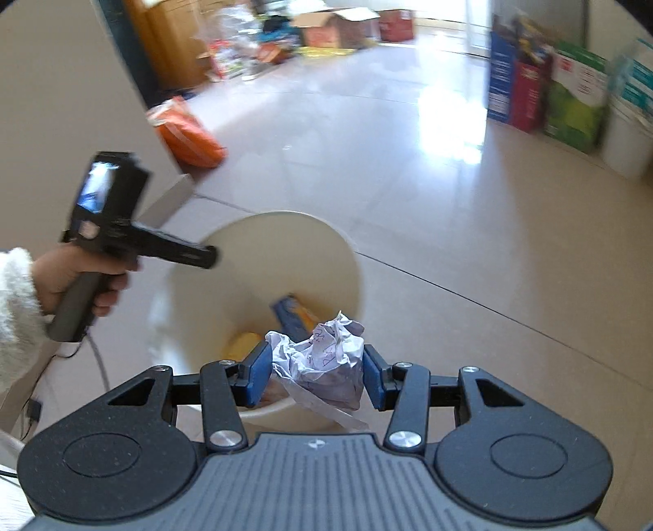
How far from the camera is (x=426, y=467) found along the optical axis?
0.158ft

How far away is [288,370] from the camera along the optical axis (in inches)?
4.86

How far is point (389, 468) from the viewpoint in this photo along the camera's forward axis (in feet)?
0.160

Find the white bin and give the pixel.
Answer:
[355,261]

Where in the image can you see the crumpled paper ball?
(322, 360)

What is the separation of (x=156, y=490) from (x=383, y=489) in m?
0.040

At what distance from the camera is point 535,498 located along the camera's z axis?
33 mm

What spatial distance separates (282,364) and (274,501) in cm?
8.5

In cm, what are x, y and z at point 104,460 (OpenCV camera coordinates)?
(-4.5, 3.6, 3.9)

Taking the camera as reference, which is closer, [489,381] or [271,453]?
[271,453]

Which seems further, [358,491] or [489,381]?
[489,381]

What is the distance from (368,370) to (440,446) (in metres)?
0.060

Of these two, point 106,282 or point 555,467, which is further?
point 106,282

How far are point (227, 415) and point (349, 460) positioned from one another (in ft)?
0.104

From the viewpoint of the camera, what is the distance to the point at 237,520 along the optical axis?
35 millimetres

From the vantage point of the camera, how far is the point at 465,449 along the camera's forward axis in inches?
1.99

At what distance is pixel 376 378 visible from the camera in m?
0.103

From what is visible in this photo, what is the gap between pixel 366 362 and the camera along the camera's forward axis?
116 mm

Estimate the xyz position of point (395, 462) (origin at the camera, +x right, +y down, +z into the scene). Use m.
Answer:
(0.012, 0.036, 0.050)
